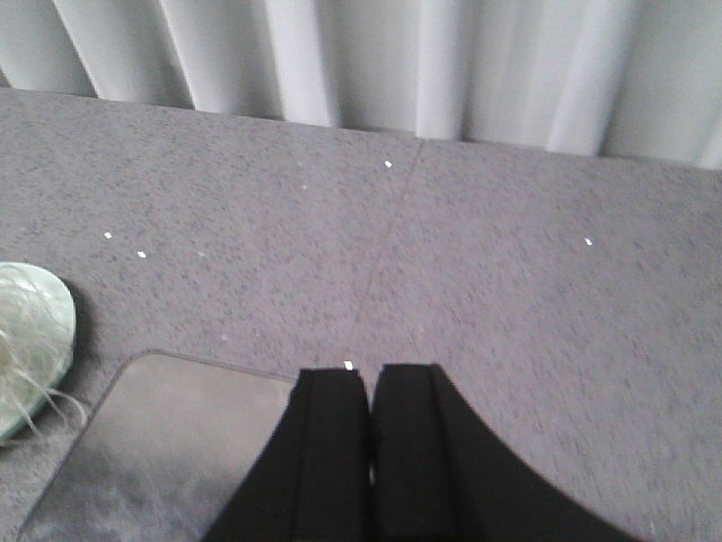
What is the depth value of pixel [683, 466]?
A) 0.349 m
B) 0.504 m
A) 0.349 m
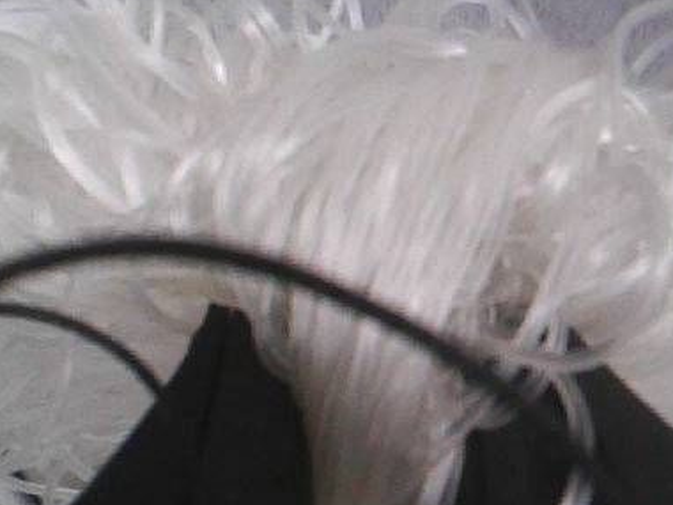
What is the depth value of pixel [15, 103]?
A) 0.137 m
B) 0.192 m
A) 0.137 m
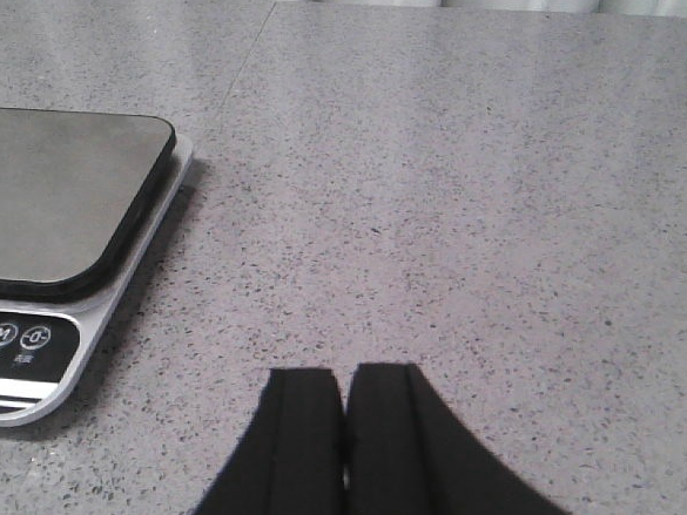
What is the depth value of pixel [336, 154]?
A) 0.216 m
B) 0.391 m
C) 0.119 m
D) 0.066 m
B) 0.391 m
